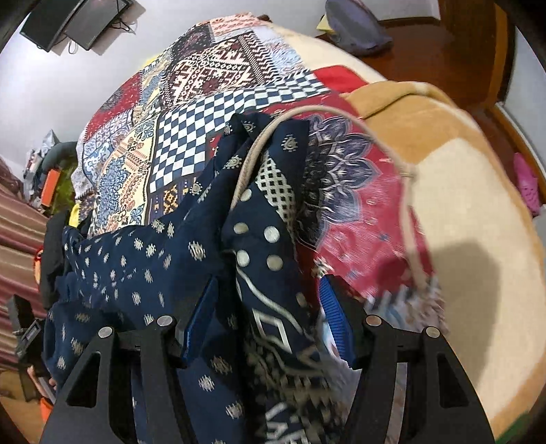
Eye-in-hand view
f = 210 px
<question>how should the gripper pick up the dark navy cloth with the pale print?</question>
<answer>pinch a raised fold and lift gently</answer>
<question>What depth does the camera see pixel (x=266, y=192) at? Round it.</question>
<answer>0.11m</answer>
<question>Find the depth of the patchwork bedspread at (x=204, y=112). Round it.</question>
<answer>0.25m</answer>
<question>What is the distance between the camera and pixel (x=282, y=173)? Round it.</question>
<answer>0.11m</answer>
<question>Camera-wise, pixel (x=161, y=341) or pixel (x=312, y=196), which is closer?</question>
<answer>pixel (x=161, y=341)</answer>
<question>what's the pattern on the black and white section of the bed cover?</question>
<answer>a checkered pattern</answer>
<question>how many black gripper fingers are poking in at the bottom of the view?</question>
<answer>there are two gripper fingers.</answer>
